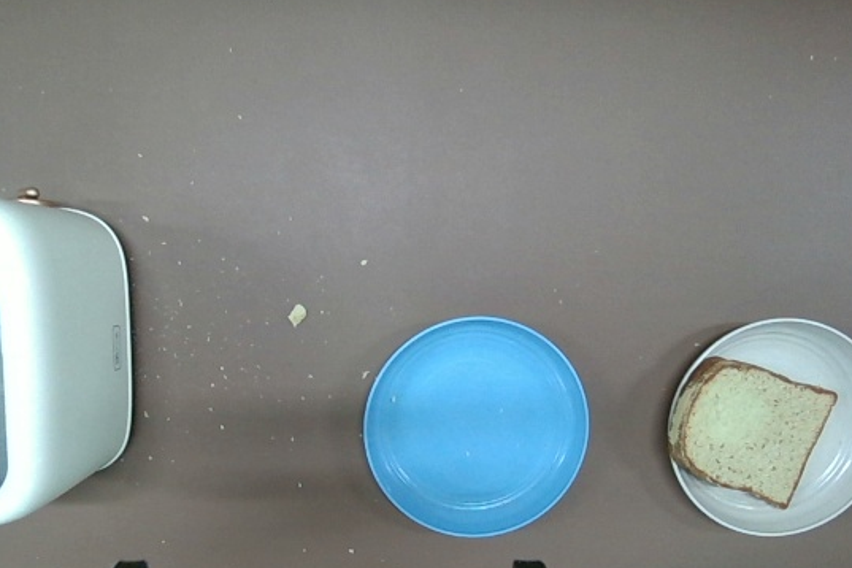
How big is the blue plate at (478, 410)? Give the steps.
True size ≈ 19.7 cm
Opposite edges: (364, 426), (587, 426)
Size in pixels = 587 − 364 = 223 px
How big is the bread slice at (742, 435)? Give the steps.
True size ≈ 10.8 cm
Opposite edges: (723, 486), (767, 371)
Size in pixels = √((767 − 723)² + (486 − 371)²) = 123 px
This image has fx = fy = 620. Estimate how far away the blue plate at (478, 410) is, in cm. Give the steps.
Distance = focal length × true size / size in pixels = 620 × 19.7 / 223 = 54.8 cm
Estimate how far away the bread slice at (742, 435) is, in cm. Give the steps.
Distance = focal length × true size / size in pixels = 620 × 10.8 / 123 = 54.4 cm
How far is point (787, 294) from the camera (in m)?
0.55
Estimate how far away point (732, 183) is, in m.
0.54
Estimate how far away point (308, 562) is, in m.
0.58
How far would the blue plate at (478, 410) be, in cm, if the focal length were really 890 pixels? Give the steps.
Distance = focal length × true size / size in pixels = 890 × 19.7 / 223 = 78.6 cm
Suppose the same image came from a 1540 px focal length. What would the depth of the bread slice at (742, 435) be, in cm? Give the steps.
Distance = focal length × true size / size in pixels = 1540 × 10.8 / 123 = 135.2 cm
